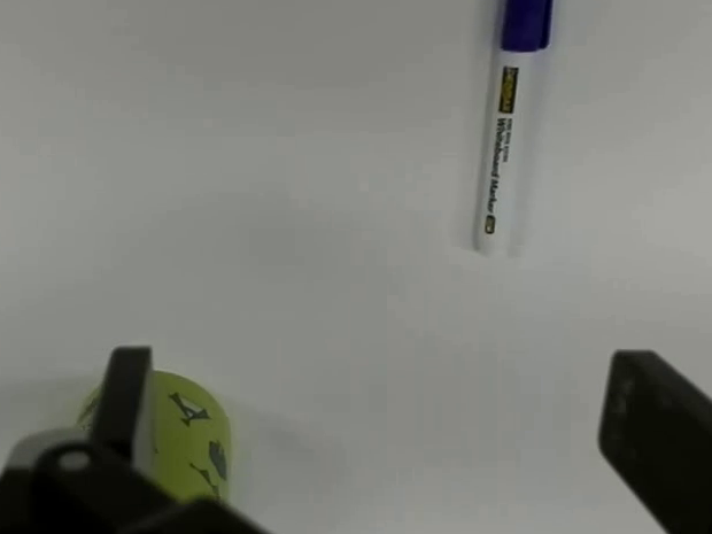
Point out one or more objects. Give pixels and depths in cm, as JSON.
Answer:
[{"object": "cup", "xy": [194, 434], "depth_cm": 38.7}, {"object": "marker", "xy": [503, 137], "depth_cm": 38.9}]

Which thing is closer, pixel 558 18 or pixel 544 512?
pixel 558 18

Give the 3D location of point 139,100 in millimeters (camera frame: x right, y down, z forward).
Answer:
(-97, -75, 370)

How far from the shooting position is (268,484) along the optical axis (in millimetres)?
457

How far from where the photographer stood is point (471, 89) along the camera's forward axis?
15.16 inches

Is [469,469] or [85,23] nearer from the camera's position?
[85,23]

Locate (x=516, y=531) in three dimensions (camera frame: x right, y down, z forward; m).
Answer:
(0.087, 0.146, 0.483)

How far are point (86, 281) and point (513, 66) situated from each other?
22.0 centimetres

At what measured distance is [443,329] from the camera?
1.417ft

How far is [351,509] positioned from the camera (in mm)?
468

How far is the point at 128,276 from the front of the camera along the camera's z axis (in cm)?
40.2

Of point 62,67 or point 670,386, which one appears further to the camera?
point 62,67

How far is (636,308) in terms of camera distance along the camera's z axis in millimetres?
438

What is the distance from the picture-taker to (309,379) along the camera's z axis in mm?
435

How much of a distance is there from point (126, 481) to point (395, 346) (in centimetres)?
32.9

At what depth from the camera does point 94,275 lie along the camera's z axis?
1.314ft

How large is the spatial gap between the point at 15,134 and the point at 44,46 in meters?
0.04

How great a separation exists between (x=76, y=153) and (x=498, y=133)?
0.19 metres
